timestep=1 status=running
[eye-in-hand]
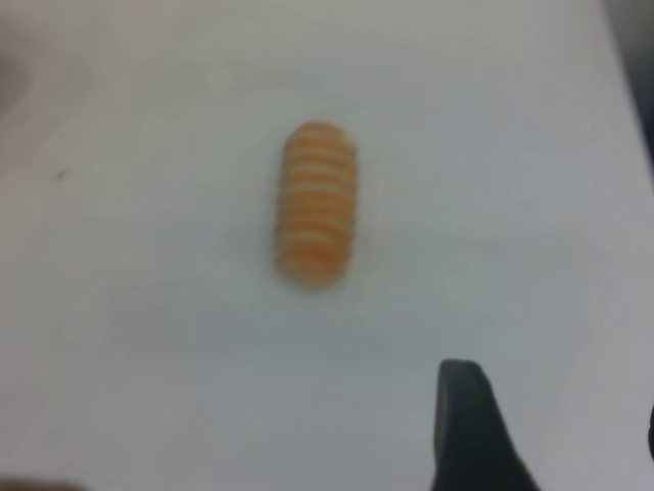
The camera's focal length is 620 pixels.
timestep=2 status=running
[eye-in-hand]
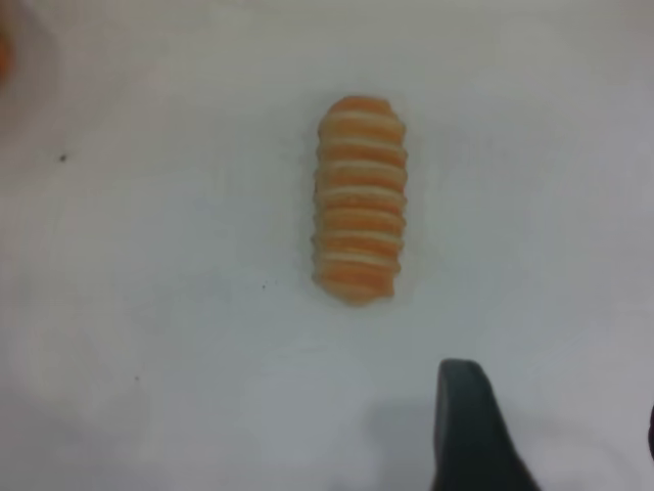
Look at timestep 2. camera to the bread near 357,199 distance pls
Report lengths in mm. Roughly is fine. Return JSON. {"answer_mm": 405}
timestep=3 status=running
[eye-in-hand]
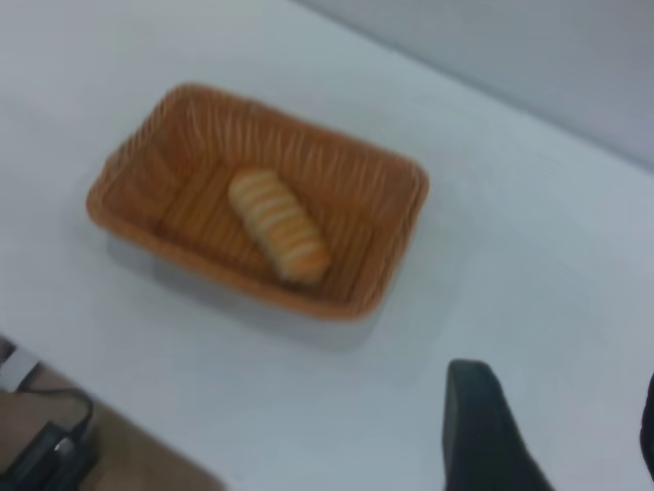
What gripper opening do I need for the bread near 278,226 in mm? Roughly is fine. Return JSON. {"answer_mm": 61}
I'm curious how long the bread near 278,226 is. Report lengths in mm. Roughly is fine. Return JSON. {"answer_mm": 146}
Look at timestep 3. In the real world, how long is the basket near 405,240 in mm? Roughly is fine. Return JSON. {"answer_mm": 293}
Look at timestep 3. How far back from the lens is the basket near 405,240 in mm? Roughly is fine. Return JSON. {"answer_mm": 580}
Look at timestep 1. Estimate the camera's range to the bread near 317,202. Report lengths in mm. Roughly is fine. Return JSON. {"answer_mm": 466}
